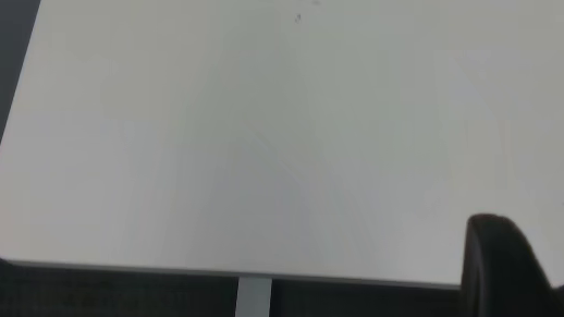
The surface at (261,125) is 0.000 m above the table.
